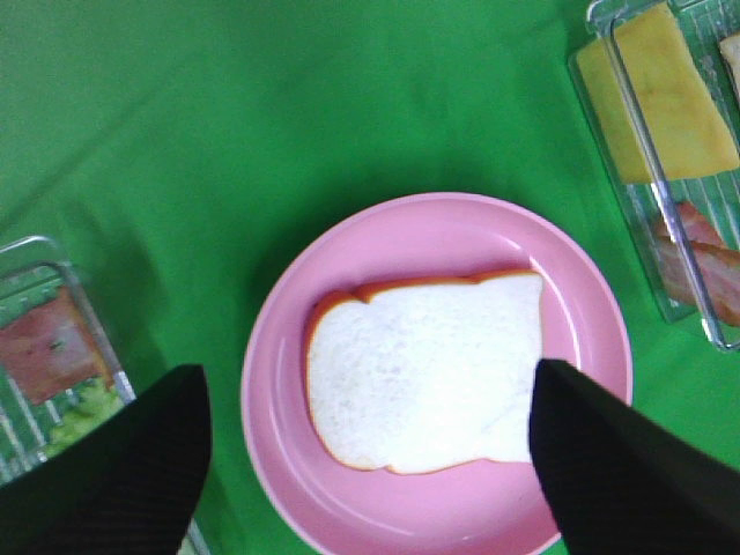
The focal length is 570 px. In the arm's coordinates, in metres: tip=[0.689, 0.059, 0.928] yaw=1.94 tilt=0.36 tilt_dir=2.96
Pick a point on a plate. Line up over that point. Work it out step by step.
Plate: at (476, 508)
Going straight down, the gripper lands at: (295, 294)
Gap right in the picture ≈ 0.106 m
Gap up in the picture ≈ -0.125 m
Picture right, in the arm's axes = (cos(yaw), sin(yaw)) = (cos(1.94), sin(1.94)) = (-0.361, 0.933)
Picture up, in the arm's axes = (-sin(yaw), cos(yaw)) = (-0.933, -0.361)
Move = gap right × picture right + gap up × picture up = 0.106 × (-0.361, 0.933) + (-0.125) × (-0.933, -0.361) = (0.078, 0.144) m
New position = tip + move = (0.689, 0.059) + (0.078, 0.144) = (0.767, 0.203) m
Length of the move = √(0.078² + 0.144²) = 0.164 m
Lined up already (within 0.02 m)? 0.164 ≥ 0.02, so no
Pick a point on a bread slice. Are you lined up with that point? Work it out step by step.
Bread slice: at (420, 364)
Going straight down, the gripper lands at: (295, 294)
Gap right in the picture ≈ 0.065 m
Gap up in the picture ≈ -0.037 m
Picture right, in the arm's axes = (cos(yaw), sin(yaw)) = (cos(1.94), sin(1.94)) = (-0.361, 0.933)
Picture up, in the arm's axes = (-sin(yaw), cos(yaw)) = (-0.933, -0.361)
Move = gap right × picture right + gap up × picture up = 0.065 × (-0.361, 0.933) + (-0.037) × (-0.933, -0.361) = (0.011, 0.074) m
New position = tip + move = (0.689, 0.059) + (0.011, 0.074) = (0.700, 0.133) m
Length of the move = √(0.011² + 0.074²) = 0.075 m
Lined up (within 0.02 m)? 0.075 ≥ 0.02, so no
